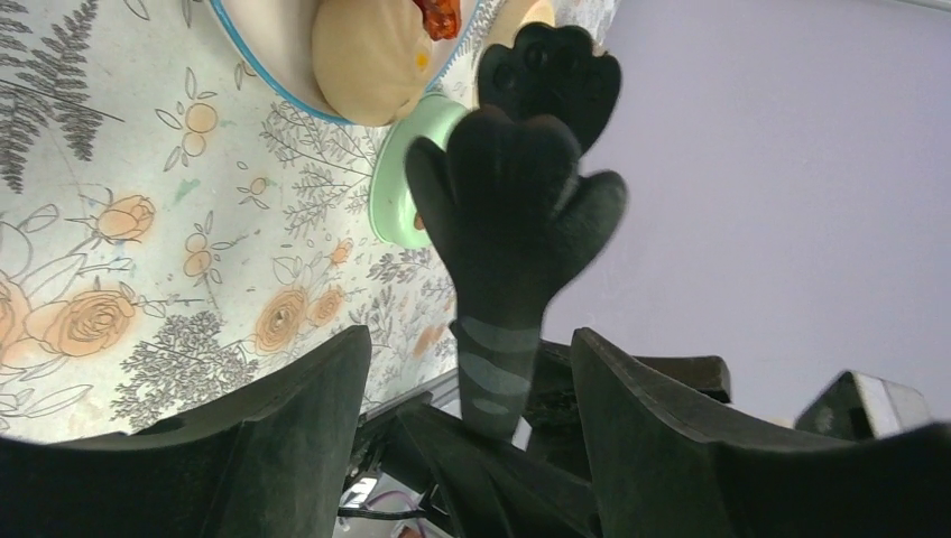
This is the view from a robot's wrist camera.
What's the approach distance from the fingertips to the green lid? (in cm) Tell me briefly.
About 19.2 centimetres.
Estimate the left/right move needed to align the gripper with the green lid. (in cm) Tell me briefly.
For the green lid: 2.3 centimetres left.
